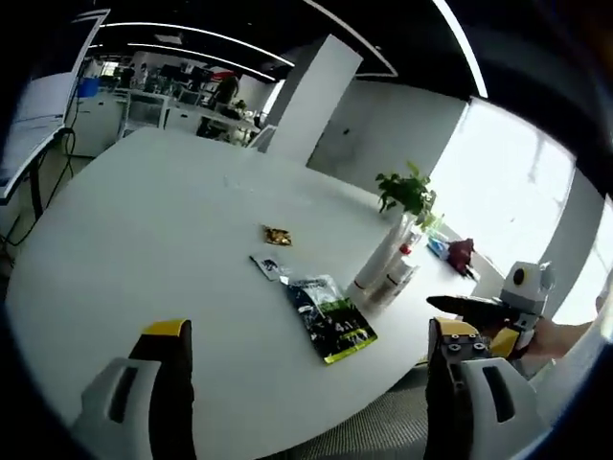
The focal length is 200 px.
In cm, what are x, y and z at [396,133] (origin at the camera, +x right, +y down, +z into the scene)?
(128.9, -144.5, 262.0)

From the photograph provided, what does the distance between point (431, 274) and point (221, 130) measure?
416.3 centimetres

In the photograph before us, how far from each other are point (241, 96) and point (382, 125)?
412.1 cm

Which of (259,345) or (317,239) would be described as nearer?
(259,345)

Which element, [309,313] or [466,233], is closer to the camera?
[309,313]

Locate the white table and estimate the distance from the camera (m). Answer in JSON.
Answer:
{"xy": [144, 240], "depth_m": 0.242}

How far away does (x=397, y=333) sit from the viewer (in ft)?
1.07

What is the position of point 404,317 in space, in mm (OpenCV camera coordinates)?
(206, 192, 380)

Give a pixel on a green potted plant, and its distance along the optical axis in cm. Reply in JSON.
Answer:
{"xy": [407, 192], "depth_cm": 96.7}

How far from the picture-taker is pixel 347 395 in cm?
18.8

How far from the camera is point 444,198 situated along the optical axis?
6.906 feet

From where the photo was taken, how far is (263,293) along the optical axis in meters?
0.29

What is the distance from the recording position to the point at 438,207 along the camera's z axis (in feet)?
7.12

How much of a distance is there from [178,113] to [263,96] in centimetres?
402.9

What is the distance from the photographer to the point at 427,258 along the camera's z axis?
870 mm

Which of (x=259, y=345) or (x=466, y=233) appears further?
(x=466, y=233)

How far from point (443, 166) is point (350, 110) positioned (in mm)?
2089

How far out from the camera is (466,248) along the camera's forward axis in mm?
981

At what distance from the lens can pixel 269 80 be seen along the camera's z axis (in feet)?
15.04
